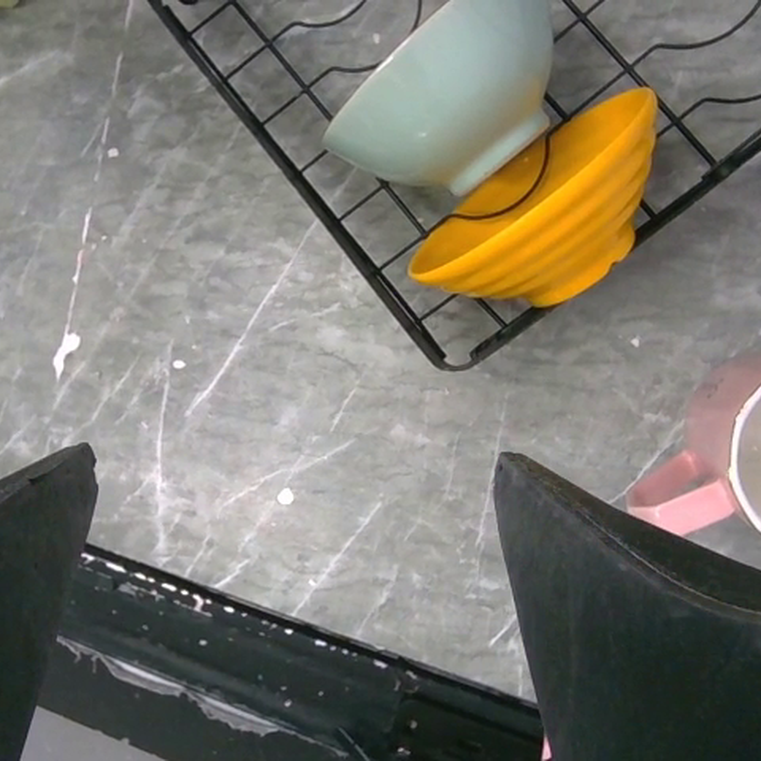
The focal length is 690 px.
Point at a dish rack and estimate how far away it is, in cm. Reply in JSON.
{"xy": [287, 54], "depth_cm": 40.7}
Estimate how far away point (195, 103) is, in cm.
42.3
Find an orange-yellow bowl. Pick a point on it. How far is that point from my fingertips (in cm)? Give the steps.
Where the fingertips would meet: pixel (290, 464), depth ≈ 14.9 cm
Orange-yellow bowl: pixel (530, 254), depth ≈ 27.0 cm
Ahead = object depth - fingertip depth = 27.0 - 14.9 = 12.1 cm
Right of the fingertips ≈ 9.0 cm
Down from the fingertips ≈ -6.7 cm
Total distance = sqrt(ahead^2 + right^2 + down^2) = sqrt(12.1^2 + 9.0^2 + (-6.7)^2) = 16.5 cm
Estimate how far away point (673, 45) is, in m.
0.340
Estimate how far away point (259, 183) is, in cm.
41.6
